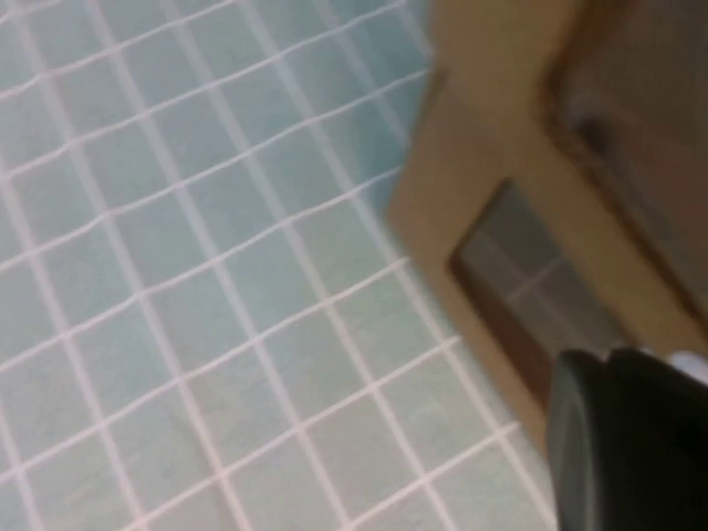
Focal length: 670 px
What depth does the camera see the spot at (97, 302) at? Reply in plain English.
Roughly 339 millimetres.
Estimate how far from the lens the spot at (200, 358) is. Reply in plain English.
Close to 332 millimetres.
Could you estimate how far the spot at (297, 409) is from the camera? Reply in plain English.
Depth: 325 millimetres.
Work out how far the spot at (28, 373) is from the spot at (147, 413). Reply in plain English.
Estimated: 61 millimetres.
